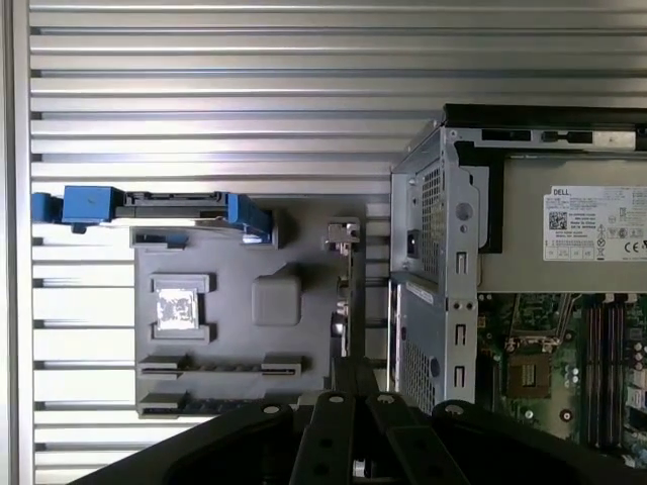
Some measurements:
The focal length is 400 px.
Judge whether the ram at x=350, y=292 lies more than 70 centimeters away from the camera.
No
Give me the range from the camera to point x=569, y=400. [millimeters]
369 millimeters or so.
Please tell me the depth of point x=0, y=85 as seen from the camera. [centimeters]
Point x=0, y=85 sits about 37.5 centimeters away.
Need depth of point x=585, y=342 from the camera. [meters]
I'd estimate 0.364 meters.
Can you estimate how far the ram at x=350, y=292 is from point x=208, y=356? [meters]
I get 0.163 meters.
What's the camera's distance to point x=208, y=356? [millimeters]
Somewhere near 373 millimeters.
